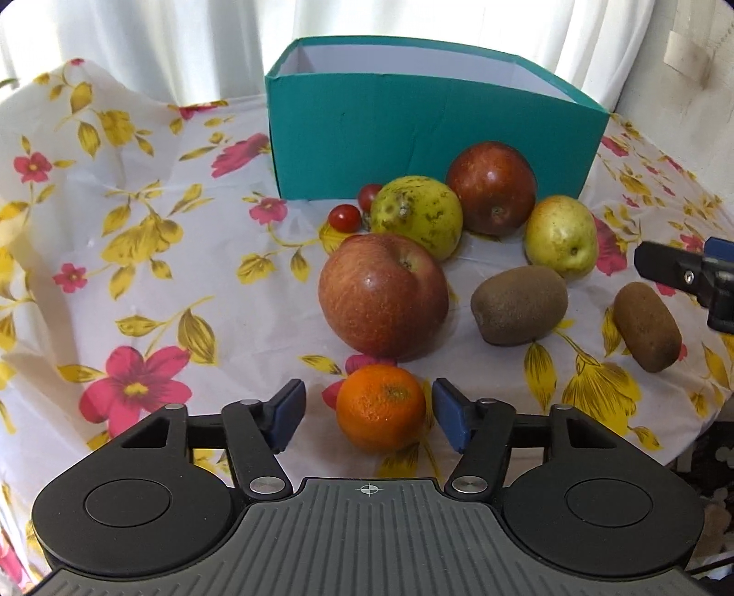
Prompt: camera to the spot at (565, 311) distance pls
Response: ~19.6 centimeters.

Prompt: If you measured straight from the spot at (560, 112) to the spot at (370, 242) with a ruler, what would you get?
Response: ~20.3 centimeters.

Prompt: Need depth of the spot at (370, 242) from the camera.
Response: ~16.7 centimeters.

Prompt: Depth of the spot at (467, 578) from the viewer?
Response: ~3.7 centimeters.

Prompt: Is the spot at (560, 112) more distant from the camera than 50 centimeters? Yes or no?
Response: No.

